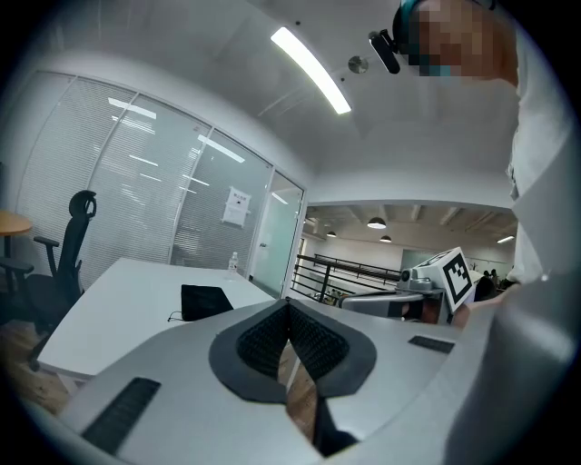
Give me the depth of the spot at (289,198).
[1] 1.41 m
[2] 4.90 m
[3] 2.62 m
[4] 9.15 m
[3]

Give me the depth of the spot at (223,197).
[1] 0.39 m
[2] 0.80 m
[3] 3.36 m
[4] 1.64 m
[4]

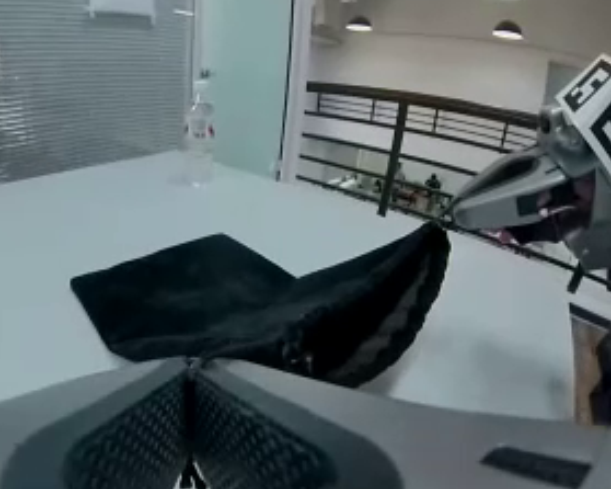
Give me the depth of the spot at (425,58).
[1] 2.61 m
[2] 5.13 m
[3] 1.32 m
[2]

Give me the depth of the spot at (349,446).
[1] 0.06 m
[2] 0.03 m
[1]

